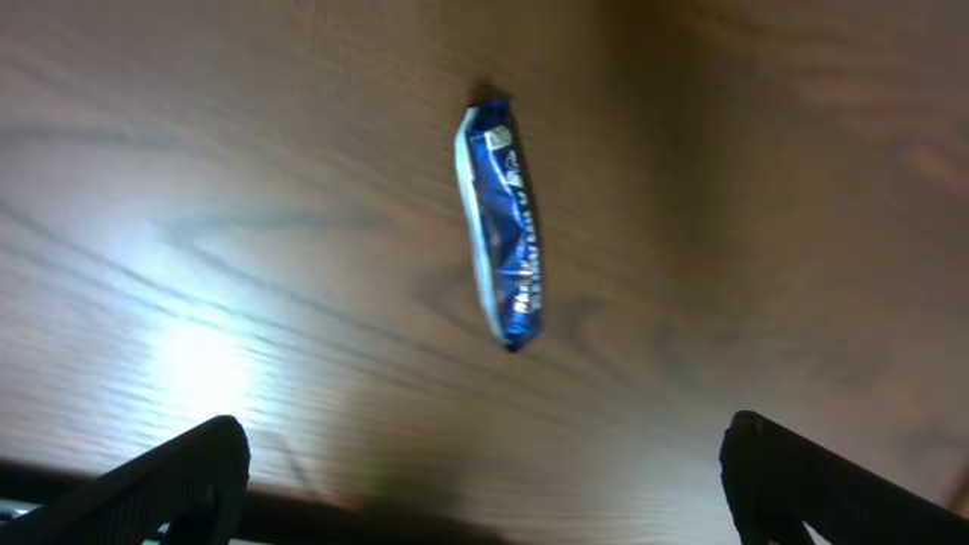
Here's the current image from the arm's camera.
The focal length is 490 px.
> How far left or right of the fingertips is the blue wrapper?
right by 0.7 centimeters
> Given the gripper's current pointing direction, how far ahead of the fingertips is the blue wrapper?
~19.5 centimeters
